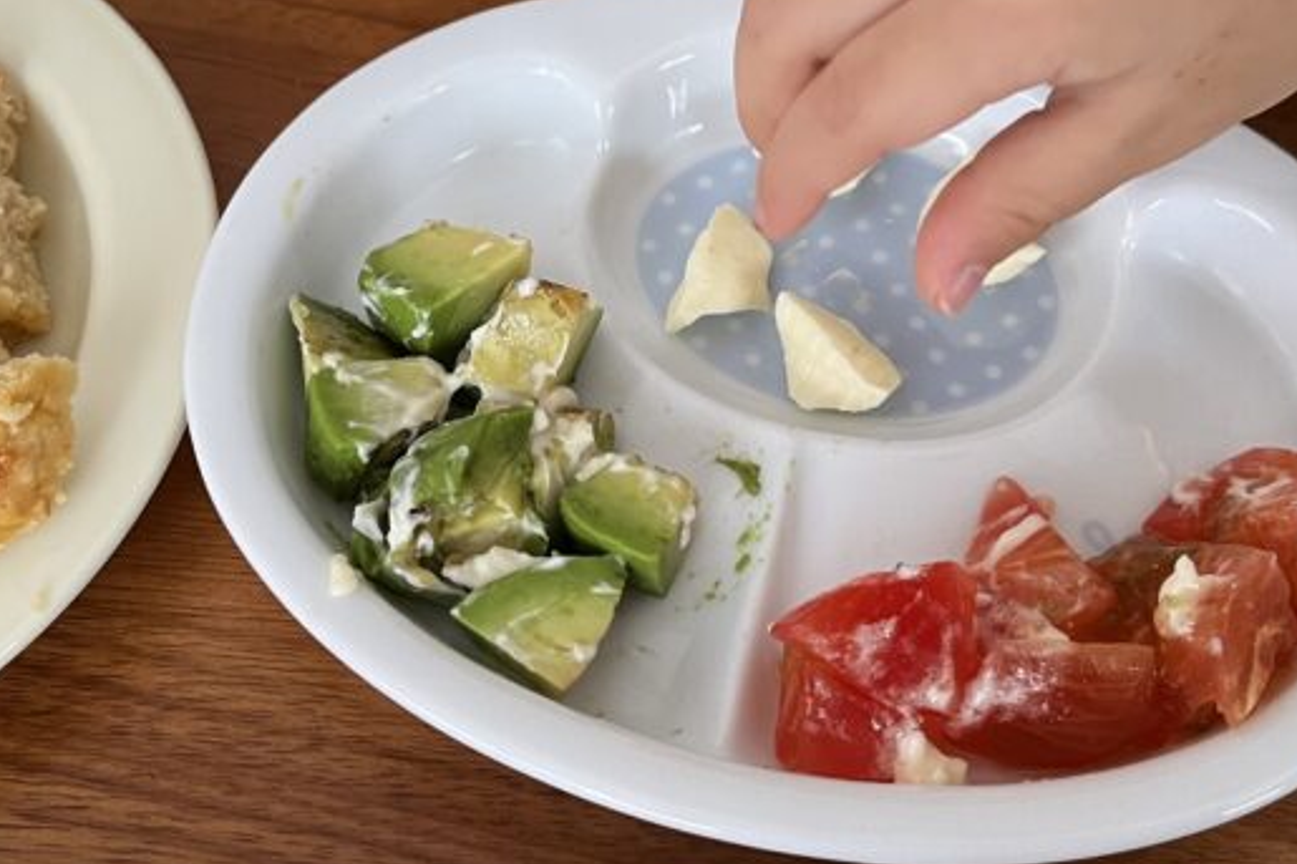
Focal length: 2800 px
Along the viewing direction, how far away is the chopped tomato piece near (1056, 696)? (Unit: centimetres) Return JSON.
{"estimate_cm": 42.1}
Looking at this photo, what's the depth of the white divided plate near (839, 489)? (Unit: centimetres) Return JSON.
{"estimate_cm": 46.6}
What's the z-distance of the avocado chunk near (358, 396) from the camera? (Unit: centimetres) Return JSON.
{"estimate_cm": 44.8}
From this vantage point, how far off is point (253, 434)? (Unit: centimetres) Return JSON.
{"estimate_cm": 44.7}
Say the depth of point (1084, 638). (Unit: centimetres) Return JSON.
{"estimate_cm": 43.2}
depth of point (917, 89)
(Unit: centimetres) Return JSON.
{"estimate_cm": 40.3}
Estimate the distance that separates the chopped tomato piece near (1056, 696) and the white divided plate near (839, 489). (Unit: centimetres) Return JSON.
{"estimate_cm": 6.1}
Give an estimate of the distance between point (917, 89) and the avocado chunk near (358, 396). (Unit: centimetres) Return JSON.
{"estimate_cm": 10.6}
